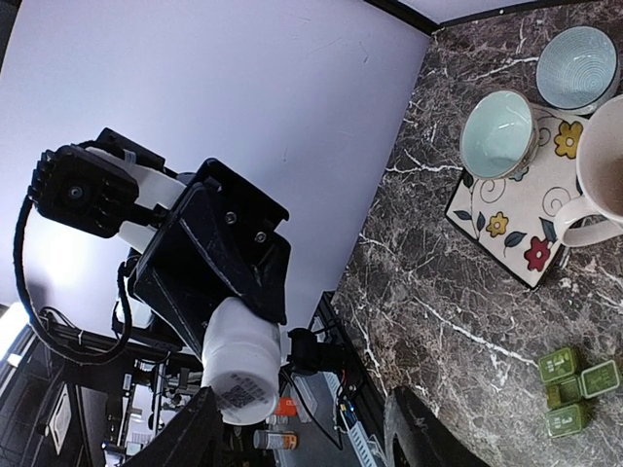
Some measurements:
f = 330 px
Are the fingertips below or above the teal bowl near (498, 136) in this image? Below.
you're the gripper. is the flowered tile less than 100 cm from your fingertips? Yep.
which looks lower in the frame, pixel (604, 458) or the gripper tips Pixel (604, 458).
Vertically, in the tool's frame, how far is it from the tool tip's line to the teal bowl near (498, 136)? Up: 4.3 cm.
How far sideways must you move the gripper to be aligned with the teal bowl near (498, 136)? Right: 25.3 cm.
